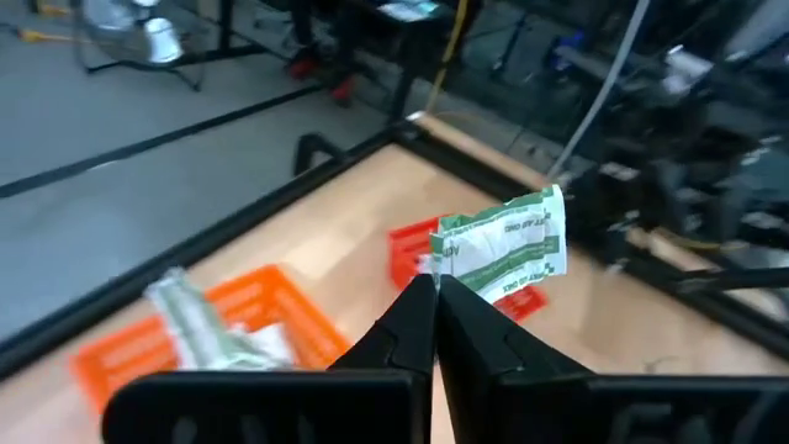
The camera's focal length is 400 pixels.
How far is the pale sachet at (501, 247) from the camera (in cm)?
13.6
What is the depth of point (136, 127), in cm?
187.6
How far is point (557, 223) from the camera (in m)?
0.142
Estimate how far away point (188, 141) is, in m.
1.911
